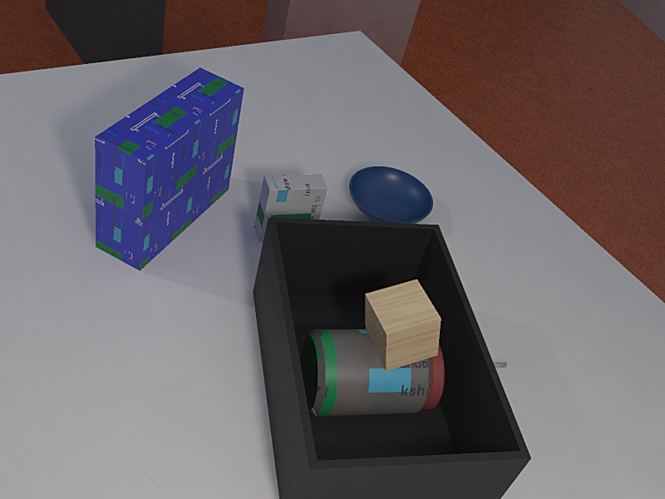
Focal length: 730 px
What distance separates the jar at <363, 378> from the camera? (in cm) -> around 71.8cm
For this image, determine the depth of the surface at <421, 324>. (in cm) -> around 69.0cm
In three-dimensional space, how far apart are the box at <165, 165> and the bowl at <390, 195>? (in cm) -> around 37.6cm
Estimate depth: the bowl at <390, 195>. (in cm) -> around 106.0cm
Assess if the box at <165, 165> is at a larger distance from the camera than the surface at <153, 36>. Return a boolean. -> false
